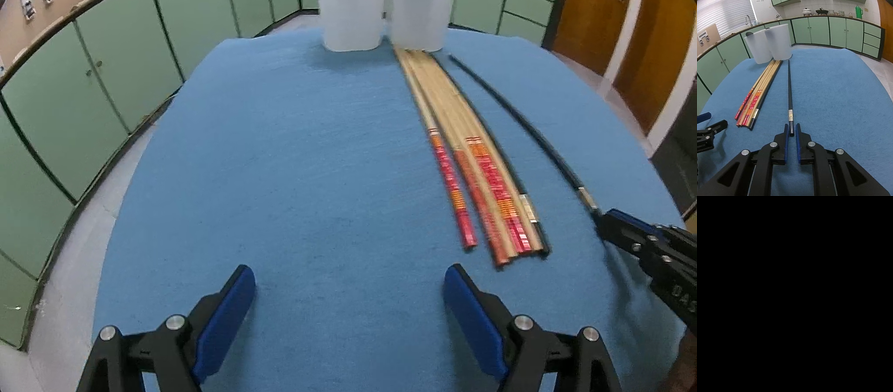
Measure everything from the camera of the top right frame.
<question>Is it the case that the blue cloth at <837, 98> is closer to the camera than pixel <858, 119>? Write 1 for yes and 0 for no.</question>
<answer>0</answer>
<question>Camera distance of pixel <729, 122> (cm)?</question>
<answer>15.3 cm</answer>
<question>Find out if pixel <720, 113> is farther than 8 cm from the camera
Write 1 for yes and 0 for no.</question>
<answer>1</answer>
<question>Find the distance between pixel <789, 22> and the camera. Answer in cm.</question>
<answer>172.7 cm</answer>
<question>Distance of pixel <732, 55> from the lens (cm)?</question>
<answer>107.2 cm</answer>
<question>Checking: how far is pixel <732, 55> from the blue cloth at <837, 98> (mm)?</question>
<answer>1535 mm</answer>
